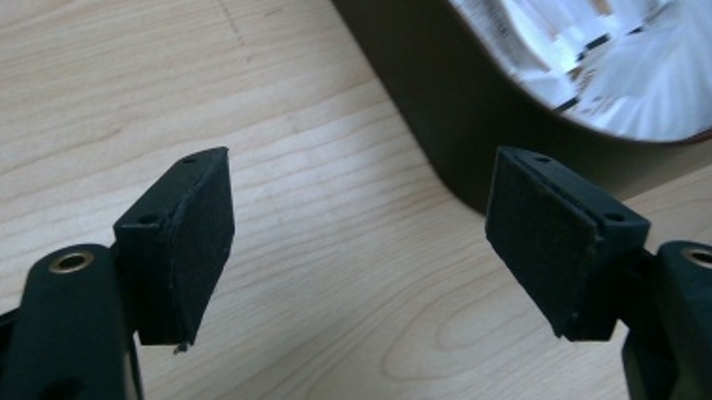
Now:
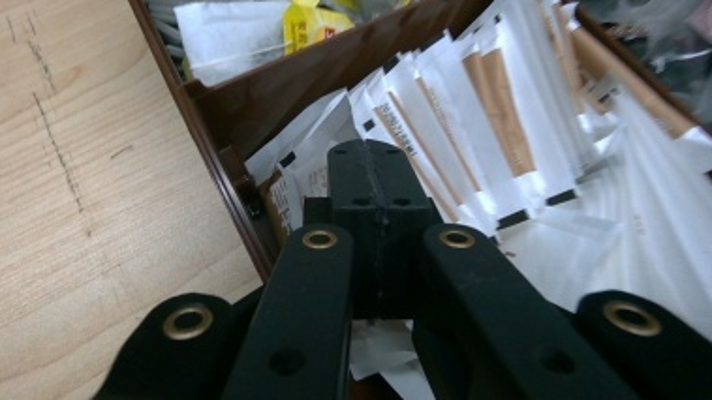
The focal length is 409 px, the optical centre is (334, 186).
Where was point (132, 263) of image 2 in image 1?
[283, 82]
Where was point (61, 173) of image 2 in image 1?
[226, 20]
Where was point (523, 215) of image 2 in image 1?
[604, 38]
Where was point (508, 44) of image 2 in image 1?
out of view
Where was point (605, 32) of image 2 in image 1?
out of view
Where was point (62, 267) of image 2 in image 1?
[229, 77]
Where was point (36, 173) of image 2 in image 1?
[207, 17]
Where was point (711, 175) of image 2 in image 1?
out of view
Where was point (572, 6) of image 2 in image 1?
out of view
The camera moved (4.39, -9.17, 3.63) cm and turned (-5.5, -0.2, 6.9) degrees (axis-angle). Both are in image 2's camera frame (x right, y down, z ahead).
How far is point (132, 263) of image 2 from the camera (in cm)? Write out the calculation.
Match in image 1: (283, 82)
Lens distortion: small
With the camera's turn undone = (283, 82) rotated by (5.5, 0.2, -6.9) degrees = (268, 46)
Parallax in y = 46 - 263 = -217 px
Pixels from centre = 46 - 186 = -140 px
Depth = (focal length × move down - pixels from centre × move ahead) / parallax = (409 × (-9.17) - (-140) × 3.63) / (-217) = (-3750.53 - (-508.2)) / (-217) = -3242.33 / (-217) = 14.9 cm
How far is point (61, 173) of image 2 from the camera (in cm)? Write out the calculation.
Match in image 1: (226, 20)
Lens distortion: small
With the camera's turn undone = (226, 20) rotated by (5.5, 0.2, -6.9) degrees = (200, -12)
Parallax in y = -12 - 173 = -185 px
Pixels from centre = -12 - 186 = -198 px
Depth = (focal length × move down - pixels from centre × move ahead) / parallax = (409 × (-9.17) - (-198) × 3.63) / (-185) = (-3750.53 - (-718.74)) / (-185) = -3031.79 / (-185) = 16.4 cm
